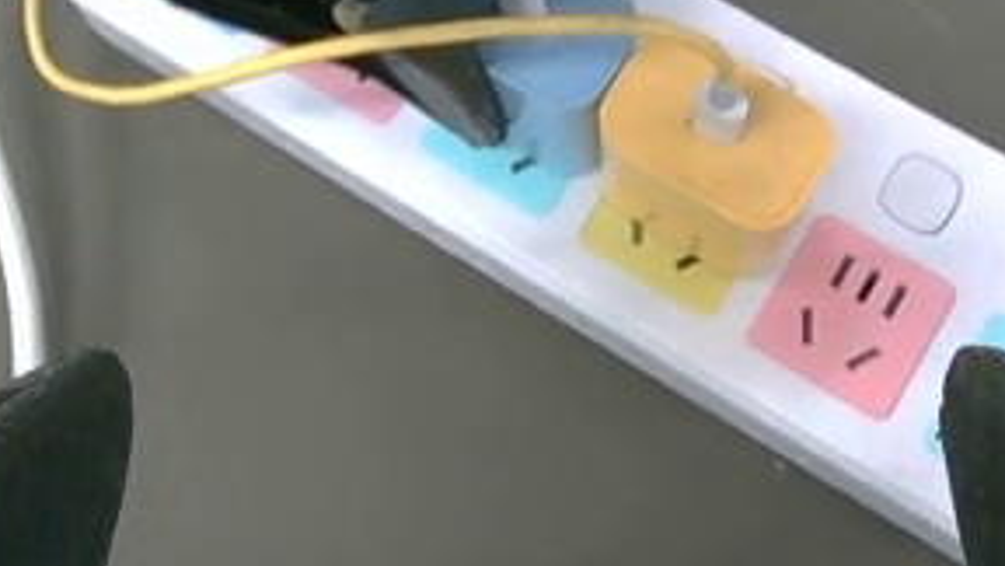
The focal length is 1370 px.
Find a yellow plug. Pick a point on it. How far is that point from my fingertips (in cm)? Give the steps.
Where the fingertips would meet: pixel (530, 400), depth: about 14.9 cm
Yellow plug: pixel (717, 165), depth: about 25.3 cm
Ahead = object depth - fingertip depth = 25.3 - 14.9 = 10.4 cm
Right of the fingertips: about 3.2 cm
Down from the fingertips: about -2.9 cm
Distance = sqrt(ahead^2 + right^2 + down^2) = sqrt(10.4^2 + 3.2^2 + (-2.9)^2) = 11.3 cm
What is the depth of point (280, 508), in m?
0.311
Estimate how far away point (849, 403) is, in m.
0.280
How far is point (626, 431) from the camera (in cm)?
31.1
